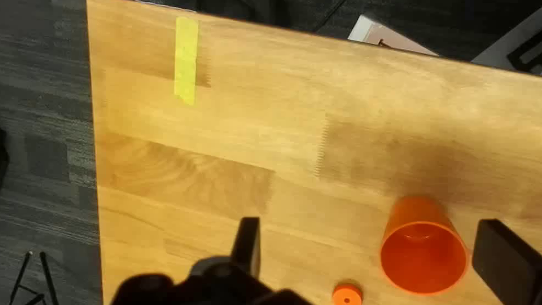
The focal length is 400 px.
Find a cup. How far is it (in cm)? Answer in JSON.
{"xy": [422, 249], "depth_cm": 42.9}
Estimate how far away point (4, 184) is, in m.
1.573
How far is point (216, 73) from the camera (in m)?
0.425
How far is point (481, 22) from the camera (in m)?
1.007
